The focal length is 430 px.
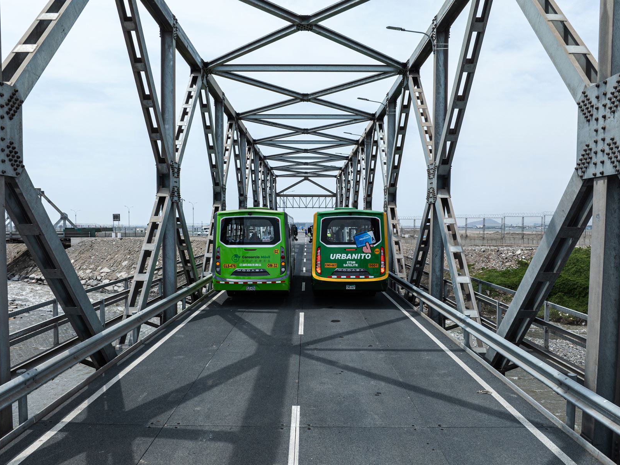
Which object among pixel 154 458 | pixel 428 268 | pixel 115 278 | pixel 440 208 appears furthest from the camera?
pixel 115 278

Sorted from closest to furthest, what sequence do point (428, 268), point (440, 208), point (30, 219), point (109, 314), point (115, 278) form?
point (30, 219)
point (440, 208)
point (109, 314)
point (428, 268)
point (115, 278)

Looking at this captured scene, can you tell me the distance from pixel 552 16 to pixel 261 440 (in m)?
6.64

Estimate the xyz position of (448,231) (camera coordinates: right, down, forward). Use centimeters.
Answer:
(331, -3, 1037)

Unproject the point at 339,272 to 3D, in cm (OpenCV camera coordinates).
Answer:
(92, 123, 1332)

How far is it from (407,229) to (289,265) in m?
39.3

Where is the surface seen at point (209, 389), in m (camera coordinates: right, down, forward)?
(-1.48, 2.31, 6.36)

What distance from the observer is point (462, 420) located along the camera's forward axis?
5431mm

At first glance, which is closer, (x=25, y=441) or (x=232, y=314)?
(x=25, y=441)

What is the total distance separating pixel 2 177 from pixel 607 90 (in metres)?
6.77

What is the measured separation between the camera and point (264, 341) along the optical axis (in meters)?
8.95

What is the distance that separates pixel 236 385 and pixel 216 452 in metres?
1.87

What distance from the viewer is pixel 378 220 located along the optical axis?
538 inches

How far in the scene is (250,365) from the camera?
24.2 ft

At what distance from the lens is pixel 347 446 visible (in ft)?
15.7

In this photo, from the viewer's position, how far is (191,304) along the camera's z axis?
12.6 meters

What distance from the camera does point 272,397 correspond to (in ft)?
19.9

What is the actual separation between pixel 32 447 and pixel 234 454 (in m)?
2.20

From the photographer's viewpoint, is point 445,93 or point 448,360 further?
point 445,93

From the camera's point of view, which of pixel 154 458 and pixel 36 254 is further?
pixel 36 254

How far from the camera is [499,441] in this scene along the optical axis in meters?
4.90

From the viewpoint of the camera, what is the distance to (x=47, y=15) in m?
6.01

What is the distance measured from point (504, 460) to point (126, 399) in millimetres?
4777
